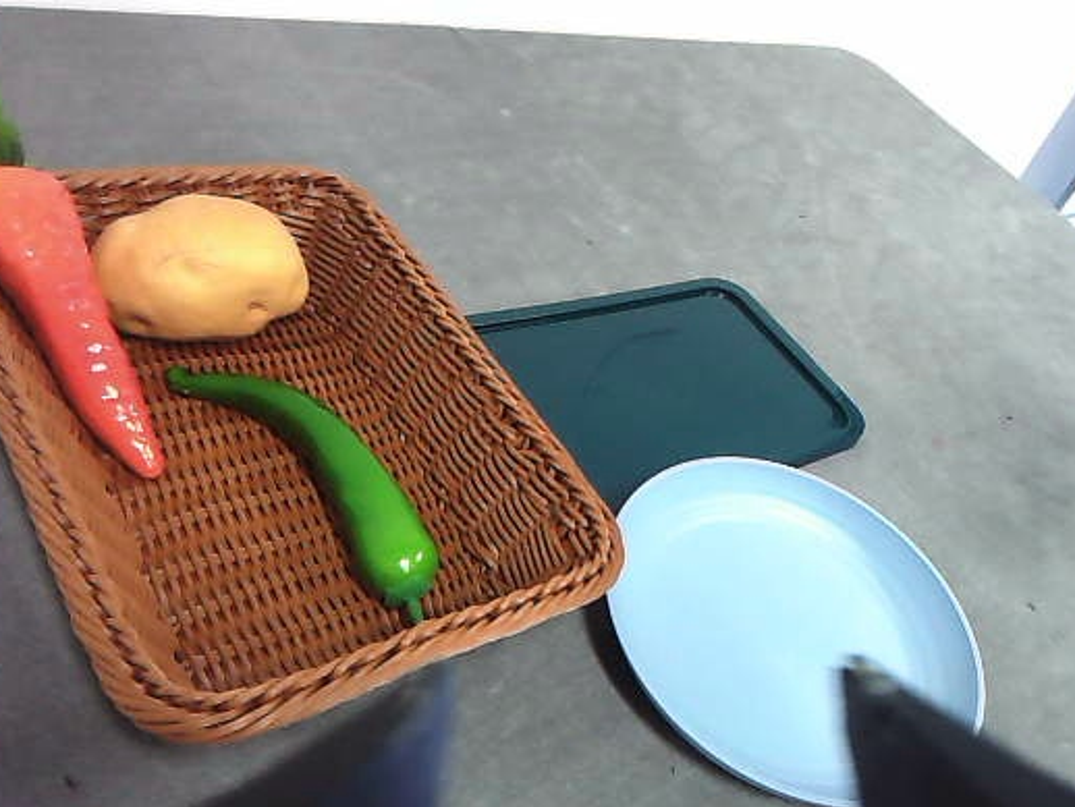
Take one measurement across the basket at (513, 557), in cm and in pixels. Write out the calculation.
True span ~ 20.3 cm
Edges: (29, 507), (472, 329)
Apparent span = sqrt((472 - 29)**2 + (507 - 329)**2) = 477 px
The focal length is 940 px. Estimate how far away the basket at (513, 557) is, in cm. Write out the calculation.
Distance = focal length * true span / apparent span = 940 * 20.3 / 477 = 40.0 cm
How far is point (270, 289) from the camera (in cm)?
43.3
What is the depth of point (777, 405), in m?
0.592
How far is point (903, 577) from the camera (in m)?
0.511
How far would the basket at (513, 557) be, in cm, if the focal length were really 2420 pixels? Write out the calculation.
Distance = focal length * true span / apparent span = 2420 * 20.3 / 477 = 103.0 cm
